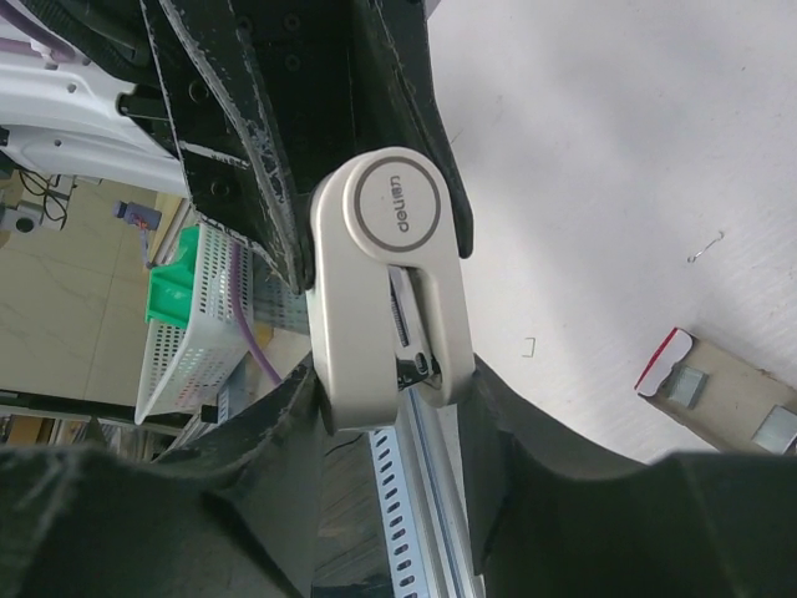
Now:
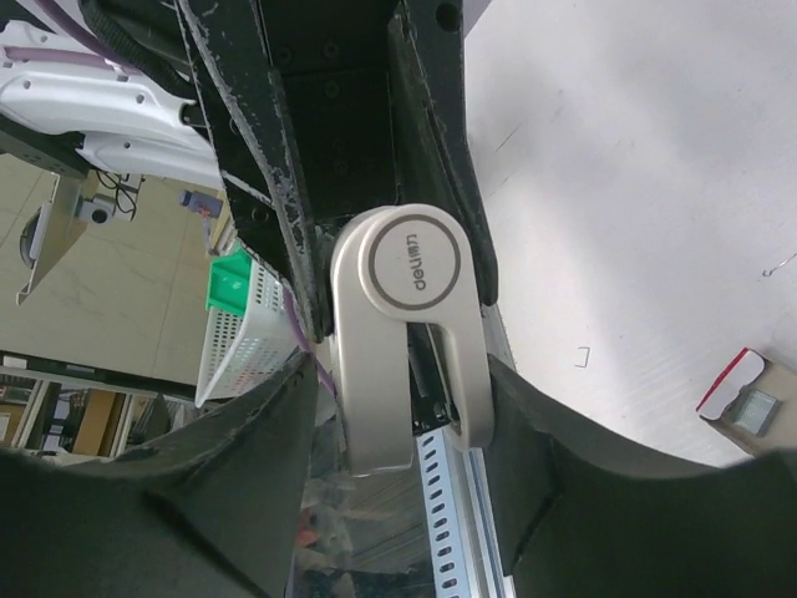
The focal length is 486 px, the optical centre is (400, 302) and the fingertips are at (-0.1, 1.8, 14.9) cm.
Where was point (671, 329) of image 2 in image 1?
[610, 315]
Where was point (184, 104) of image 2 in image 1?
[121, 93]
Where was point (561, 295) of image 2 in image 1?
[507, 290]
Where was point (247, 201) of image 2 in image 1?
[207, 172]
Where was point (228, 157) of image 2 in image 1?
[187, 126]
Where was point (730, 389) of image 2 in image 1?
[663, 367]
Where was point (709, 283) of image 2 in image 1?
[642, 271]
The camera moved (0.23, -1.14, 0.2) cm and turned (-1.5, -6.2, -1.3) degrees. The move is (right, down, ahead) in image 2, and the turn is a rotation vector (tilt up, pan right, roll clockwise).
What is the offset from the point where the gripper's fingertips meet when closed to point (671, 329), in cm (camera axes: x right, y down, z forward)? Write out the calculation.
In image 1: (610, 315)
Lens distortion: small
Corrected for the turn = (610, 315) rotated by (1.5, 6.2, 1.3) degrees = (675, 308)
Parallax in y = 308 - 329 = -21 px
Pixels from centre = 308 - 302 = 6 px
Depth = (focal length * move down - pixels from centre * move ahead) / parallax = (486 * (-1.14) - 6 * 0.2) / (-21) = (-554.04 - 1.2) / (-21) = -555.24 / (-21) = 26.4 cm
Right of the camera ~ 14.9 cm
Down from the camera ~ 1.5 cm
Offset = (right, down, depth) - fingertips = (14.9, 1.5, 26.4) - (-0.1, 1.8, 14.9) = (15.0, -0.3, 11.5) cm
Would closing now pinch that exact spot? no
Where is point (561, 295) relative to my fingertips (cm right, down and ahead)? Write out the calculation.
In image 1: (507, 290)
Lens distortion: small, but the point shifts too little to triangulate reliably
Estimated depth ~ 33.4 cm
Right of the camera = (x - centre x) * depth / focal length = (561 - 400) * 33.4 / 486 = 11.1 cm
Down from the camera = (y - centre y) * depth / focal length = (295 - 302) * 33.4 / 486 = -0.5 cm
Offset = (right, down, depth) - fingertips = (11.1, -0.5, 33.4) - (-0.1, 1.8, 14.9) = (11.2, -2.3, 18.5) cm
Would closing now pinch that exact spot? no
